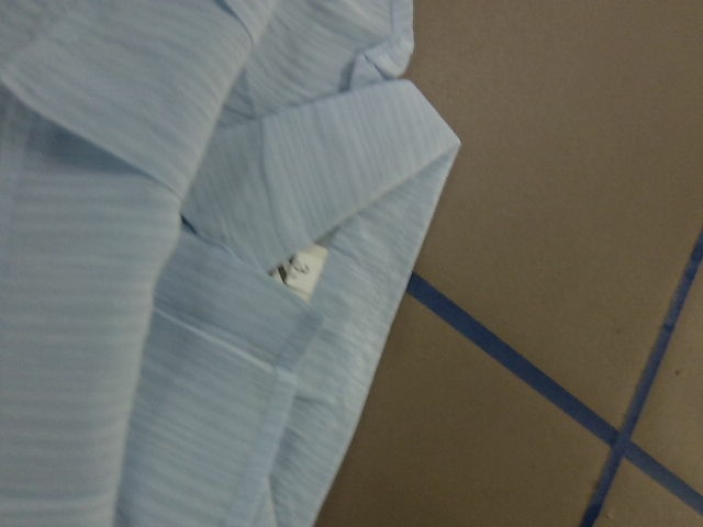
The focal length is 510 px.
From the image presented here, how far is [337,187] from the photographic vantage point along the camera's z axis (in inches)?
8.48

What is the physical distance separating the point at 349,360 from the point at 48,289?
0.376 feet

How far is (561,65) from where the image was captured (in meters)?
0.277

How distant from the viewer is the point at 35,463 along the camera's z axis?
0.526ft

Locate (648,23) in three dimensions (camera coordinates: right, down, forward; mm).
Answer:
(179, -145, 307)

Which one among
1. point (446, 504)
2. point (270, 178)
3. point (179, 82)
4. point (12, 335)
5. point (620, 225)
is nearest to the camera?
point (12, 335)

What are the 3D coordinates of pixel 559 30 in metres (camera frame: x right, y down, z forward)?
(0.113, -0.127, 0.277)

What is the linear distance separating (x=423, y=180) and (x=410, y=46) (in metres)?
0.064

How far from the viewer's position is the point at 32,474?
160mm

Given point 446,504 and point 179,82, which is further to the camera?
point 446,504

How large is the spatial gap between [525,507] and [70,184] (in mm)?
248

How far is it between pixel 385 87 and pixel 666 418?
9.85 inches

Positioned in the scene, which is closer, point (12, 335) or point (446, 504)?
point (12, 335)

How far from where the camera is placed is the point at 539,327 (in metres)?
0.262

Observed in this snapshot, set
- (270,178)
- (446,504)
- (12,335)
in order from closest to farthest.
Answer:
(12,335), (270,178), (446,504)

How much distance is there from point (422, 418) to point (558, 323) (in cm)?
9.3

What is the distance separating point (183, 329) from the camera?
18.8 centimetres

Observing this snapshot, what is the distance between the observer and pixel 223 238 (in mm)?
197

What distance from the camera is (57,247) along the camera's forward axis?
167mm

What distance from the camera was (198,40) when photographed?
0.604 feet

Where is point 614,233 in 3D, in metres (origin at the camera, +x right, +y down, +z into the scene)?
(0.148, -0.016, 0.287)

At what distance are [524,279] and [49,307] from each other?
0.209 meters

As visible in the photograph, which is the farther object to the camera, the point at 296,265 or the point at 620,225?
the point at 620,225
